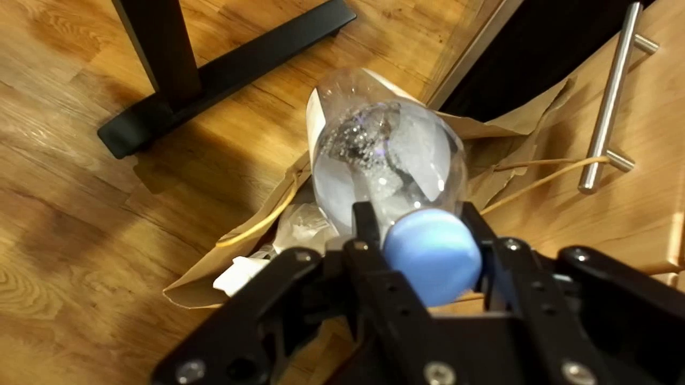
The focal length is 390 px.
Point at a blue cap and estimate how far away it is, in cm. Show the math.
Location: (431, 250)
Opposite edges: (403, 217), (466, 289)
Size in pixels = √((466 - 403)² + (289 - 217)²) = 96 px
Physical size ≈ 3.4 cm
Distance from the camera = focal length × physical size / size in pixels = 390 × 3.4 / 96 = 13.8 cm
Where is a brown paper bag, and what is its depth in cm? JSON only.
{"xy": [191, 292], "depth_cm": 40.6}
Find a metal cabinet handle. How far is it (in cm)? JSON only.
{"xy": [631, 39], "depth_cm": 32.3}
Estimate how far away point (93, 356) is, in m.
0.728
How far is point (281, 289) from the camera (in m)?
0.106
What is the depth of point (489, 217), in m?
0.473
